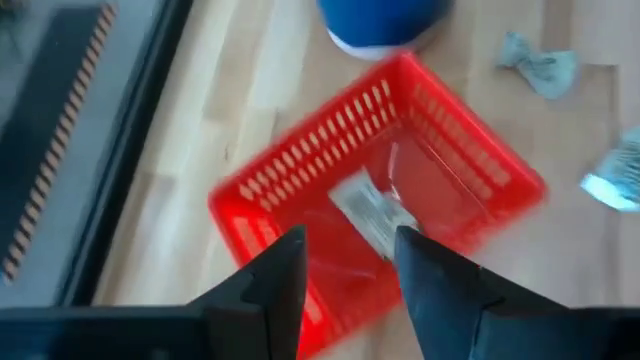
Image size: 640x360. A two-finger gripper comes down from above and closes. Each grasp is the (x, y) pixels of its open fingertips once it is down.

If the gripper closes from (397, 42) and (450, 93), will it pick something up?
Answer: No

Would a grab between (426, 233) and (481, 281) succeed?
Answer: Yes

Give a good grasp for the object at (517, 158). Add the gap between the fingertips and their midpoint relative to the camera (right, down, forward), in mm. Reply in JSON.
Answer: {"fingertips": [[327, 96], [372, 151]], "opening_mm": 54, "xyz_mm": [18, -41, 219]}

